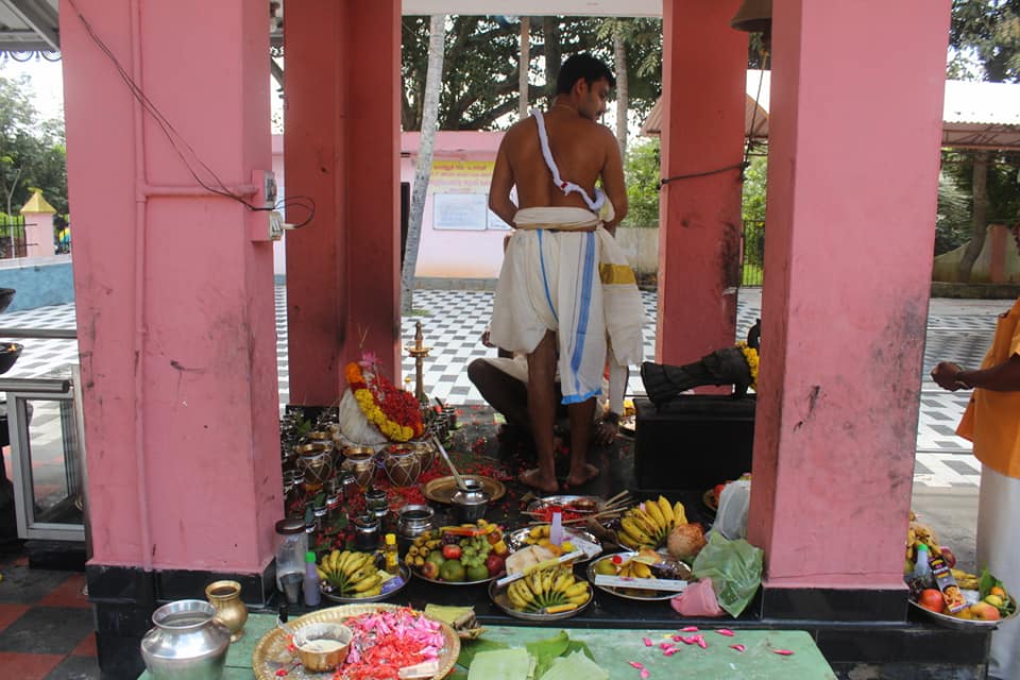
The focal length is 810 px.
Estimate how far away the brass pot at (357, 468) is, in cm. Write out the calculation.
Endpoints: (360, 446), (360, 489)
True span ≈ 24.1 cm
Apparent span = 489 - 446 = 43 px
Distance = focal length · true span / apparent span = 810 · 24.1 / 43 = 454.0 cm
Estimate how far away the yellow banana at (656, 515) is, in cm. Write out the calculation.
Endpoints: (659, 497), (666, 530)
True span ≈ 15.8 cm
Apparent span = √((666 - 659)² + (530 - 497)²) = 34 px
Distance = focal length · true span / apparent span = 810 · 15.8 / 34 = 376.4 cm
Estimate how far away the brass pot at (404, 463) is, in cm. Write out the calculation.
Endpoints: (401, 444), (401, 486)
True span ≈ 23.8 cm
Apparent span = 486 - 444 = 42 px
Distance = focal length · true span / apparent span = 810 · 23.8 / 42 = 459.0 cm
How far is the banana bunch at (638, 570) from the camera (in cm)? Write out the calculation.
Endpoints: (618, 570), (654, 574)
True span ≈ 15.2 cm
Apparent span = √((654 - 618)² + (574 - 570)²) = 36 px
Distance = focal length · true span / apparent span = 810 · 15.2 / 36 = 342.0 cm
